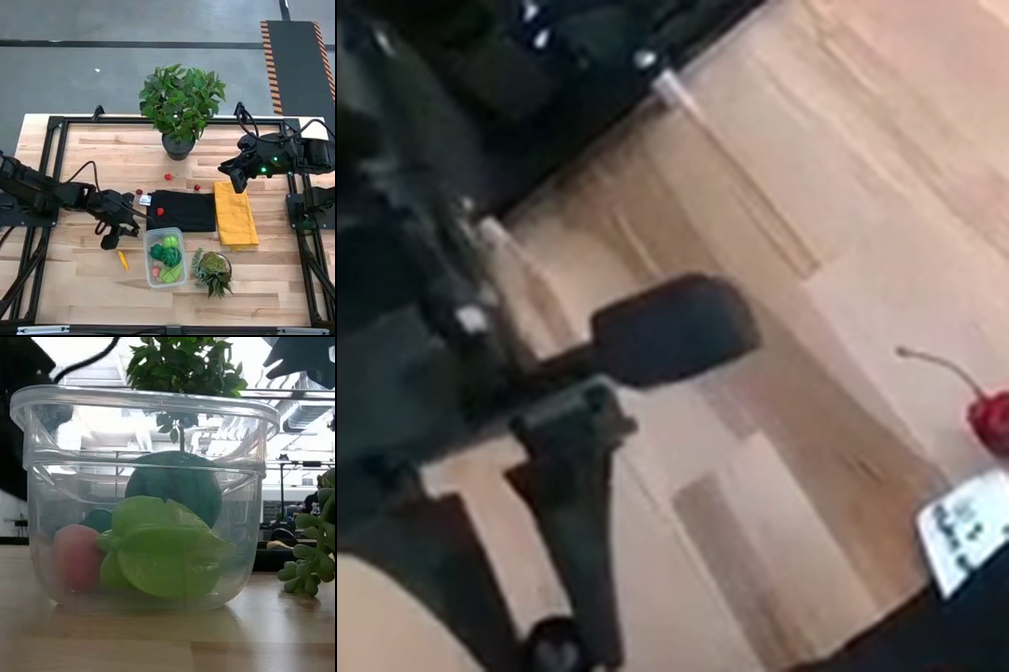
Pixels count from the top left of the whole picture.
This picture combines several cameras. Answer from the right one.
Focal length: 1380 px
**how far apart the point at (x=440, y=235) and the point at (x=854, y=580)
(a) 0.392 metres
(b) 0.175 metres
(c) 0.262 metres
(d) 0.585 metres**
b

**Who is nearer to the camera, the point at (x=976, y=100) or the point at (x=854, y=580)?
(a) the point at (x=976, y=100)
(b) the point at (x=854, y=580)**
b

**Let me know the depth of the point at (x=501, y=431).
(a) 0.279 metres
(b) 0.422 metres**
b

**In this picture, how far from the camera is the point at (x=751, y=504)?
(a) 0.786 metres
(b) 0.511 metres**
b

**What's the distance to the point at (x=440, y=235) from the camera position?
(a) 0.120 metres
(b) 0.217 metres
(c) 0.394 metres**
c

**What is the distance between the camera and the point at (x=355, y=334)?
(a) 0.174 metres
(b) 0.580 metres
(c) 0.388 metres
(d) 0.260 metres**
c

**Depth of the point at (x=725, y=317) from the viewer?
(a) 1.685 metres
(b) 0.835 metres
(c) 0.413 metres**
c

**If you measured straight from the point at (x=725, y=317) to the point at (x=501, y=431) with a ruler, what would you get?
(a) 0.149 metres
(b) 0.036 metres
(c) 0.073 metres**
c

